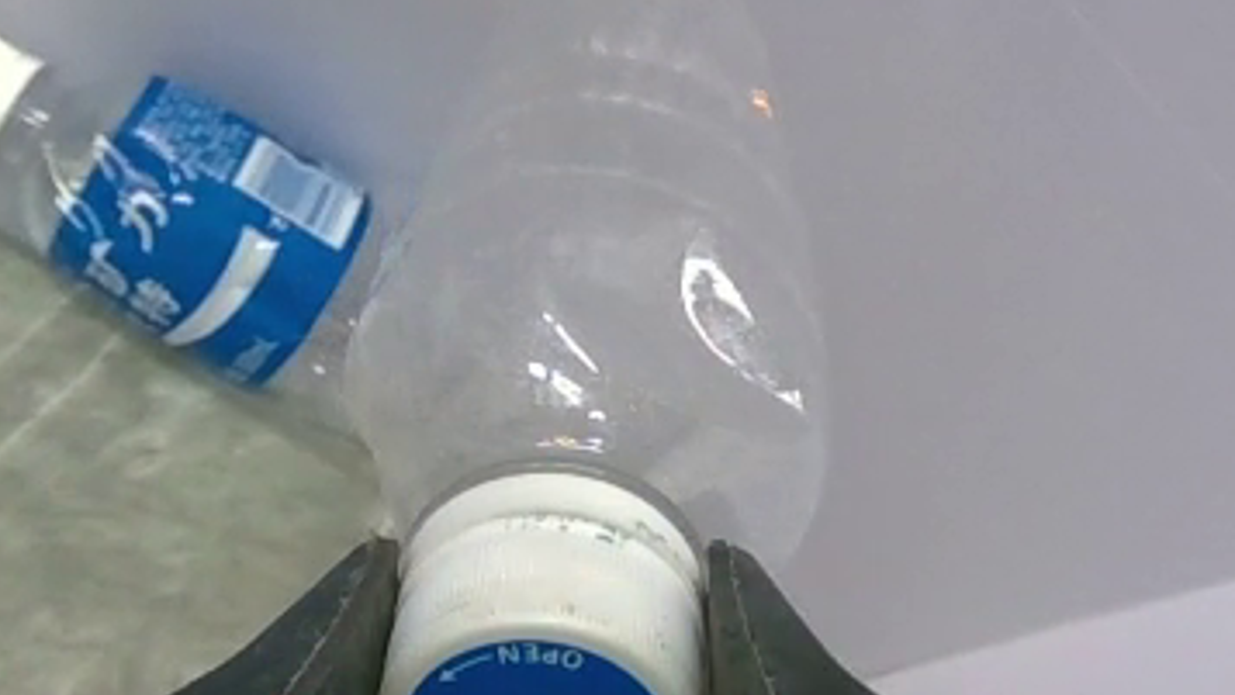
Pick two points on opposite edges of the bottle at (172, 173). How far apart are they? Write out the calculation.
True size ≈ 5.7 cm
Opposite edges: (102, 294), (212, 106)
Size in pixels = sqrt((212 - 102)^2 + (294 - 106)^2) = 218 px
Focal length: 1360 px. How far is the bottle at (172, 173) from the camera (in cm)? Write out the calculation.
Distance from the camera = focal length * true size / size in pixels = 1360 * 5.7 / 218 = 35.6 cm
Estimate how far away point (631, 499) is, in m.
0.138
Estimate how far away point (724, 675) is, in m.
0.109
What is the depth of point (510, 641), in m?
0.121
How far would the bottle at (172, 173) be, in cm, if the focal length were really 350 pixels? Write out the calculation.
Distance from the camera = focal length * true size / size in pixels = 350 * 5.7 / 218 = 9.2 cm
